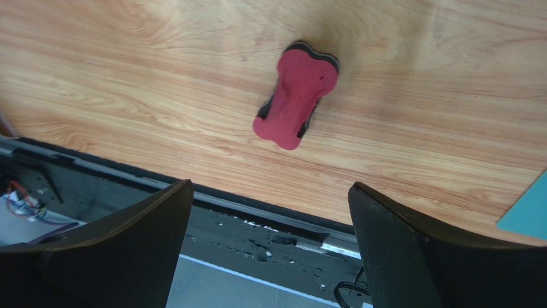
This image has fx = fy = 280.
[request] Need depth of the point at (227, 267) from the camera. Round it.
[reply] Approx. 39 centimetres.
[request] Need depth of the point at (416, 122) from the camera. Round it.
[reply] Approx. 19 centimetres.
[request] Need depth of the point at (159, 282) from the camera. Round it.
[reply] Approx. 10 centimetres.
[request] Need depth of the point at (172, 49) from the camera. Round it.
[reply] Approx. 20 centimetres.
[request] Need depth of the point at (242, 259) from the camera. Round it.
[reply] Approx. 36 centimetres.
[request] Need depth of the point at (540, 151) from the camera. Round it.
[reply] Approx. 18 centimetres.
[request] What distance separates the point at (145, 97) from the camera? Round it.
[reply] Approx. 24 centimetres.
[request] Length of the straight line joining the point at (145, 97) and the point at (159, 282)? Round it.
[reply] Approx. 18 centimetres.
